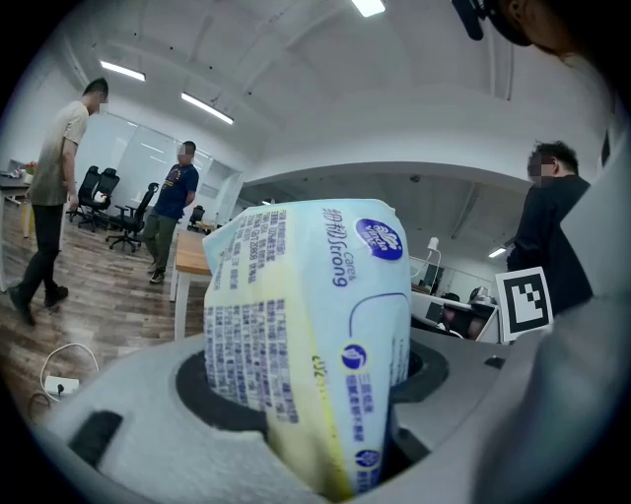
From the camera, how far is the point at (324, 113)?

2.325 metres

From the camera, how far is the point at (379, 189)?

4.571 metres

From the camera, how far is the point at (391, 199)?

4.782 metres

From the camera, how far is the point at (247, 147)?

3.611 metres

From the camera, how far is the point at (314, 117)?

2.514 metres

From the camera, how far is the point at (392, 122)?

1.422 metres

